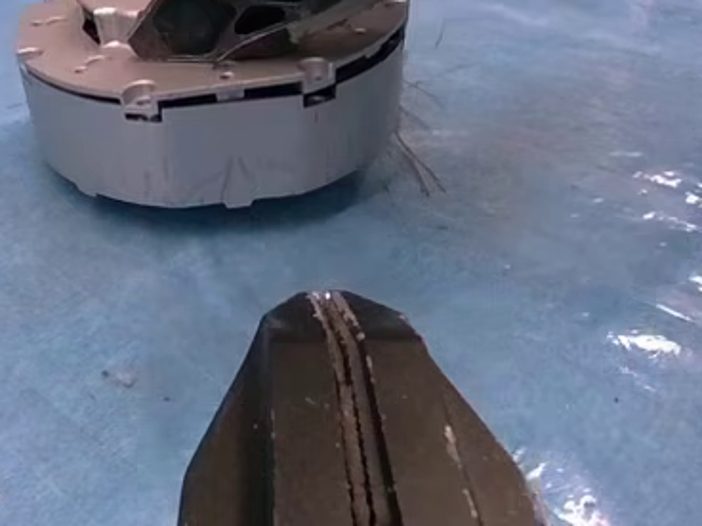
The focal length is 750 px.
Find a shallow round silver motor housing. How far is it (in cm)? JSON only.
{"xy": [142, 132], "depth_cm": 15.3}
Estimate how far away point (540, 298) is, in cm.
15.4
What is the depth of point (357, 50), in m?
0.15
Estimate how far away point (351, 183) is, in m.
0.19
